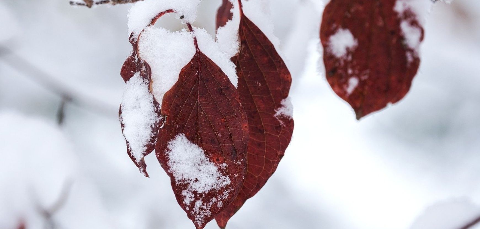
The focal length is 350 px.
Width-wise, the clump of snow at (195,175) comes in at 1.6 centimetres.
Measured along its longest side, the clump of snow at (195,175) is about 2.6 centimetres.
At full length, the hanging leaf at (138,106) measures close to 5.2 centimetres.
